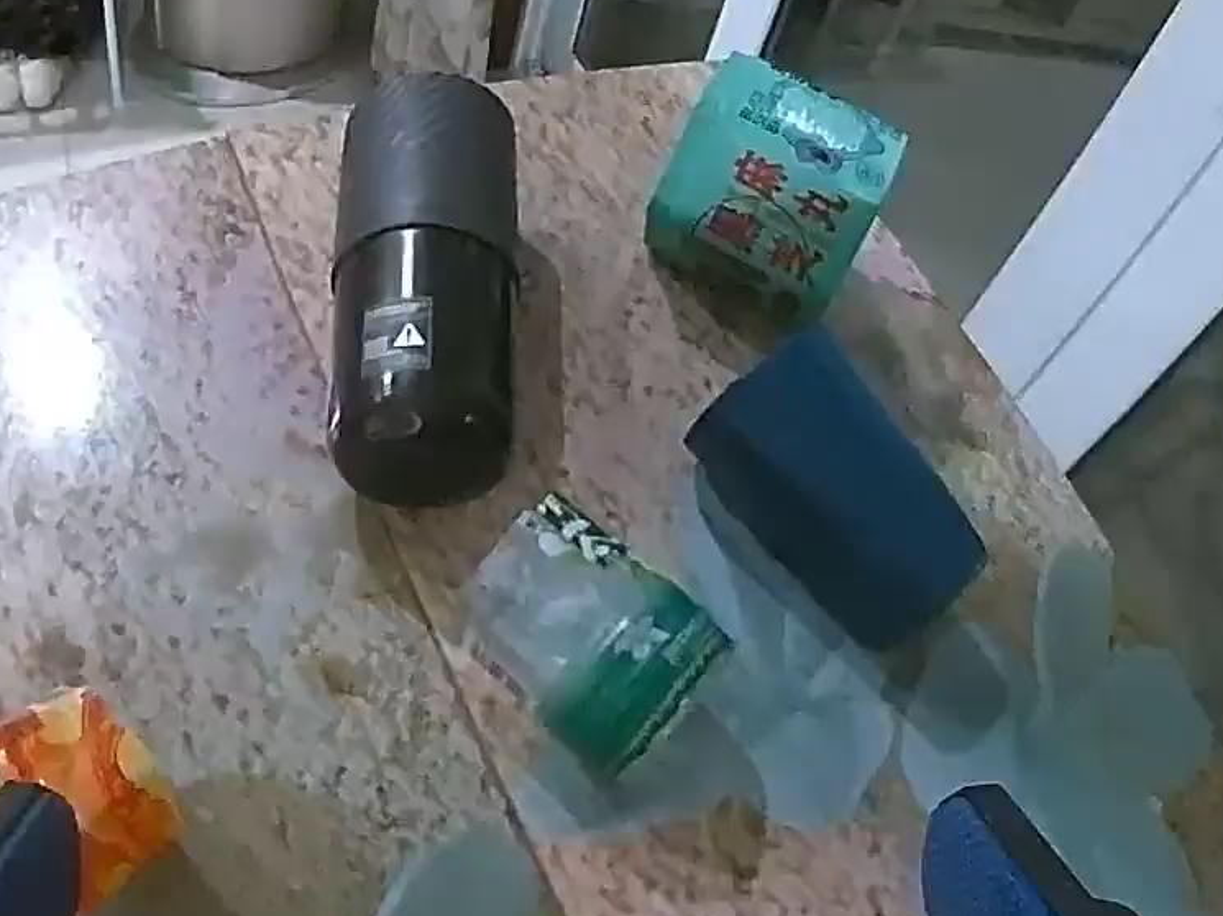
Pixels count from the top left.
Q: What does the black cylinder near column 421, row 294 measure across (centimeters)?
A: 7
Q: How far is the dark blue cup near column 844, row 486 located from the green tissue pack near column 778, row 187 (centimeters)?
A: 14
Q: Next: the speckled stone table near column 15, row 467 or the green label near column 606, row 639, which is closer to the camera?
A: green label
